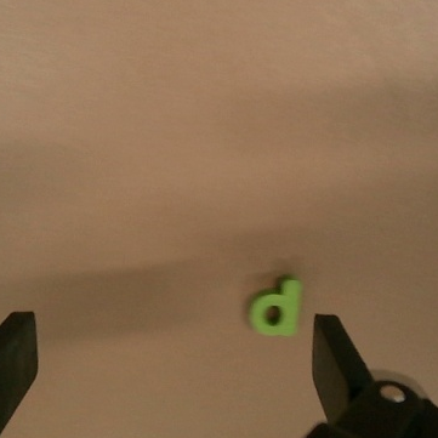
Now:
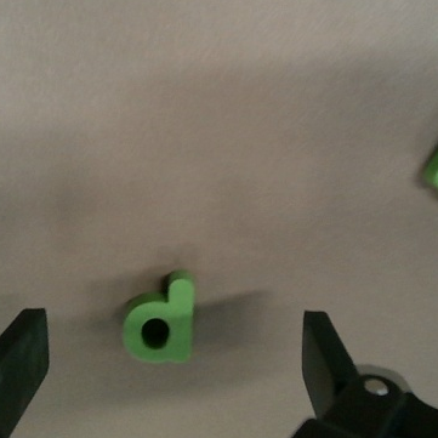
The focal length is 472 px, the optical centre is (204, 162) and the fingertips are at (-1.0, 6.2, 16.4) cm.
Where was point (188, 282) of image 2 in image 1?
[297, 281]
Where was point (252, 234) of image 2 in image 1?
[339, 251]
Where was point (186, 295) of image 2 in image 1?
[294, 290]
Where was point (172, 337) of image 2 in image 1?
[284, 319]
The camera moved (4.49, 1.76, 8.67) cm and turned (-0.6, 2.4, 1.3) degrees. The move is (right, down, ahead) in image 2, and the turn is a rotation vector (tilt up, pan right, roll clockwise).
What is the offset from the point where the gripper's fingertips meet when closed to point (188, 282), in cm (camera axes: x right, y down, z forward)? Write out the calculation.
In image 1: (297, 281)
Lens distortion: small
Corrected for the turn = (297, 281) rotated by (0.6, -2.4, -1.3) degrees = (279, 273)
Parallax in x = 279 - 188 = 91 px
Pixels from centre = 279 - 204 = 75 px
Depth = (focal length * move right - pixels from centre * move ahead) / parallax = (472 * 4.49 - 75 * 8.67) / 91 = (2119.28 - 650.25) / 91 = 1469.03 / 91 = 16.1 cm
Right of the camera = (x - centre x) * depth / focal length = (188 - 204) * 16.1 / 472 = -0.5 cm
Down from the camera = (y - centre y) * depth / focal length = (282 - 162) * 16.1 / 472 = 4.1 cm
Offset = (right, down, depth) - fingertips = (-0.5, 4.1, 16.1) - (-1.0, 6.2, 16.4) = (0.5, -2.1, -0.3) cm
Is that point where the fingertips would close? no
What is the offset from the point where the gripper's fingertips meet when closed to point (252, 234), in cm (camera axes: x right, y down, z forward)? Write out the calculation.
In image 1: (339, 251)
Lens distortion: small
Corrected for the turn = (339, 251) rotated by (0.6, -2.4, -1.3) degrees = (320, 242)
Parallax in x = 320 - 252 = 68 px
Pixels from centre = 320 - 204 = 116 px
Depth = (focal length * move right - pixels from centre * move ahead) / parallax = (472 * 4.49 - 116 * 8.67) / 68 = (2119.28 - 1005.72) / 68 = 1113.56 / 68 = 16.4 cm
Right of the camera = (x - centre x) * depth / focal length = (252 - 204) * 16.4 / 472 = 1.7 cm
Down from the camera = (y - centre y) * depth / focal length = (234 - 162) * 16.4 / 472 = 2.5 cm
Offset = (right, down, depth) - fingertips = (1.7, 2.5, 16.4) - (-1.0, 6.2, 16.4) = (2.7, -3.7, 0.0) cm
Is that point where the fingertips would close? no
